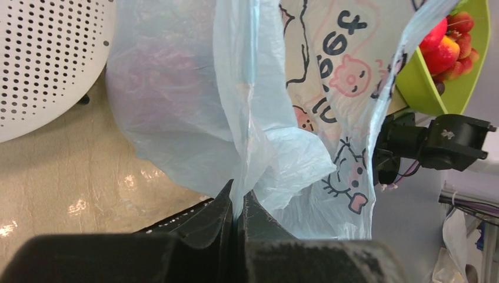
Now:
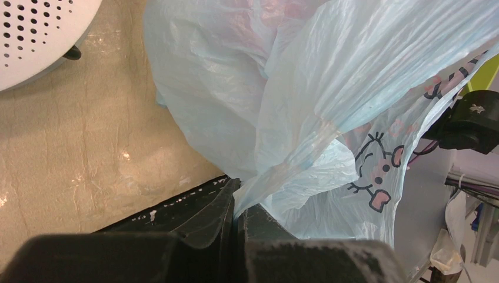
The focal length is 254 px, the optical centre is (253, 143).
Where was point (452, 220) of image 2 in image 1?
[452, 239]
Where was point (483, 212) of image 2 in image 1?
[486, 231]
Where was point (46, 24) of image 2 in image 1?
[64, 81]
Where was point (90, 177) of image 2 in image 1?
[94, 201]
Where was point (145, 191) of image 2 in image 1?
[141, 212]
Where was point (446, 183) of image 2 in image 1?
[440, 200]
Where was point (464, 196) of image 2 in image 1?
[462, 214]
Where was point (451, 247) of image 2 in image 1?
[451, 266]
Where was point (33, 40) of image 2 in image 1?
[54, 94]
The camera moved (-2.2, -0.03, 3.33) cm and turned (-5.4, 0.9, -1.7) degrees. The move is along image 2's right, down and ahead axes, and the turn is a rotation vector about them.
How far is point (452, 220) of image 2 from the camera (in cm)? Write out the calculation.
Same point in image 1: (452, 239)
Lens distortion: small
Corrected for the turn = (452, 239) rotated by (5.4, -0.9, 1.7) degrees = (437, 217)
Disparity in x = 437 - 452 = -15 px
Pixels from centre = 437 - 253 = 184 px
Depth = (focal length × move right - pixels from centre × move ahead) / disparity = (254 × (-2.2) - 184 × 3.33) / (-15) = (-558.8 - 612.72) / (-15) = -1171.52 / (-15) = 78.1 cm
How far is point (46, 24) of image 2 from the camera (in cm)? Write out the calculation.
Same point in image 1: (64, 81)
Lens distortion: small
Corrected for the turn = (64, 81) rotated by (5.4, -0.9, 1.7) degrees = (54, 48)
Disparity in y = 48 - 24 = 24 px
Pixels from centre = 48 - 143 = -95 px
Depth = (focal length × move down - pixels from centre × move ahead) / disparity = (254 × (-0.03) - (-95) × 3.33) / 24 = (-7.62 - (-316.35)) / 24 = 308.73 / 24 = 12.9 cm
